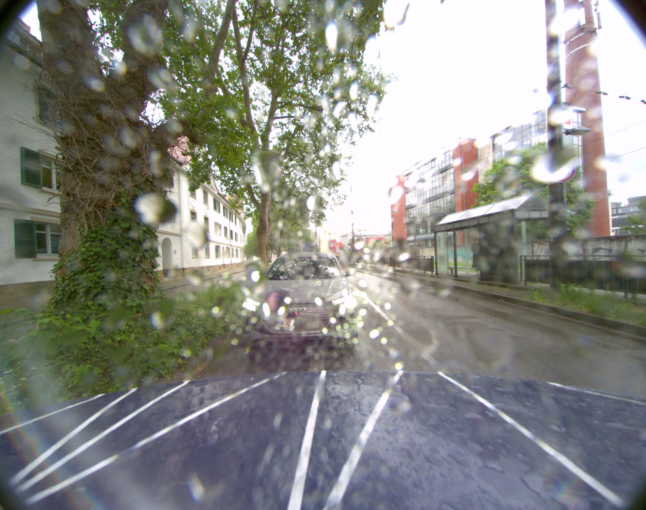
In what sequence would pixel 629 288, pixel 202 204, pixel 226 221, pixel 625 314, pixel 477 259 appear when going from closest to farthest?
pixel 625 314 < pixel 629 288 < pixel 477 259 < pixel 202 204 < pixel 226 221

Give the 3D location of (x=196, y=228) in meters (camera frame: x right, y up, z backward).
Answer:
(-12.78, 2.94, -22.71)

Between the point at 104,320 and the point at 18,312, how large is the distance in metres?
10.2

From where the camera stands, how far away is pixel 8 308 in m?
8.47

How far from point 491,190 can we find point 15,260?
3652 centimetres

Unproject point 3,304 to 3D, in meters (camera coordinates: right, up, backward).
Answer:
(-11.80, -1.72, -8.35)

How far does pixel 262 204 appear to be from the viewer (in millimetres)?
10565

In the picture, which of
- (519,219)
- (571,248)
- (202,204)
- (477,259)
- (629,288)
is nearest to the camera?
(629,288)

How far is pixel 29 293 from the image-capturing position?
9098mm

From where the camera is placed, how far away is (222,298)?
687 cm

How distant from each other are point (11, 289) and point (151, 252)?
1042cm

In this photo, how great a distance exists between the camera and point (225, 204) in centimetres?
3350

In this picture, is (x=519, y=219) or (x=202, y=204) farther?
(x=202, y=204)

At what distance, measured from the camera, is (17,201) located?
29.3 feet

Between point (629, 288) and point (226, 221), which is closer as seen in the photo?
point (629, 288)

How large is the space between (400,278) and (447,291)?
5.10 meters

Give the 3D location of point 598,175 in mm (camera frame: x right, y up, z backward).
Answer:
(33966, 10197, -28091)

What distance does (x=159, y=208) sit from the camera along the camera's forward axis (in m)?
3.71

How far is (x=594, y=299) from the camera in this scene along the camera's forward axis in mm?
5050

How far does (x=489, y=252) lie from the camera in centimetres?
855

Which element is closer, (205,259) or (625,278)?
(625,278)

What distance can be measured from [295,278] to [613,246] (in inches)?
663

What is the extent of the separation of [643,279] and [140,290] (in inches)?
384
